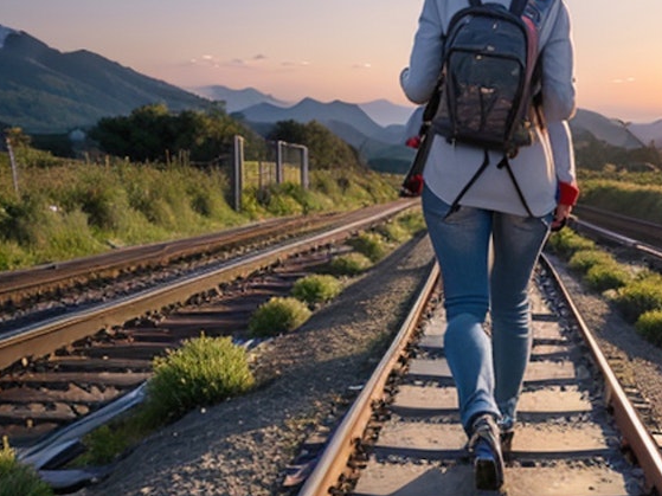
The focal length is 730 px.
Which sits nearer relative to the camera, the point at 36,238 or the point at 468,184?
the point at 468,184

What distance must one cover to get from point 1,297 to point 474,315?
7.25 meters

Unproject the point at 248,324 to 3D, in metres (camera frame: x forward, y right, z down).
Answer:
(7.21, -0.77, 0.73)

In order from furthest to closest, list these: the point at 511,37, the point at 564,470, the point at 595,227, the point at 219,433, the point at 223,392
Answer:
the point at 595,227
the point at 223,392
the point at 219,433
the point at 564,470
the point at 511,37

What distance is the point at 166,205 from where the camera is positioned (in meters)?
18.1

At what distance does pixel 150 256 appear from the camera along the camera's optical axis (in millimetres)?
11936

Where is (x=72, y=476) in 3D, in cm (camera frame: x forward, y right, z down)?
(391, -126, 112)

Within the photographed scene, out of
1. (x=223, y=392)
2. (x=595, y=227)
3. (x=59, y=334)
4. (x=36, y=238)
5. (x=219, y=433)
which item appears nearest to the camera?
(x=219, y=433)

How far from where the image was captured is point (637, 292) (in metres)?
7.42

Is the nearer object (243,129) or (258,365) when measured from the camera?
(258,365)

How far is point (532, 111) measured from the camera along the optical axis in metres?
2.41

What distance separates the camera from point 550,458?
3.33 m

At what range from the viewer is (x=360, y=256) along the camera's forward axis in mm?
11963

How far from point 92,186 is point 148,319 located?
9690mm

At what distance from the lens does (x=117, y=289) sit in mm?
9522

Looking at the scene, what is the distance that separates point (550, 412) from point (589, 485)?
986 millimetres

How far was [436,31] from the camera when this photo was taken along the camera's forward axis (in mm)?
2427

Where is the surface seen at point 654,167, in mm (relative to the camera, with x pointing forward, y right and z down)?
(45090, 21096, -5216)

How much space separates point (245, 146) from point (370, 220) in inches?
1083

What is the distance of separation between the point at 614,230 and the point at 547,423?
1633cm

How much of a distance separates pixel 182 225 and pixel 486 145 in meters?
16.1

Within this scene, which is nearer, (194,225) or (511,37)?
(511,37)

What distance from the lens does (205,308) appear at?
8.07 m
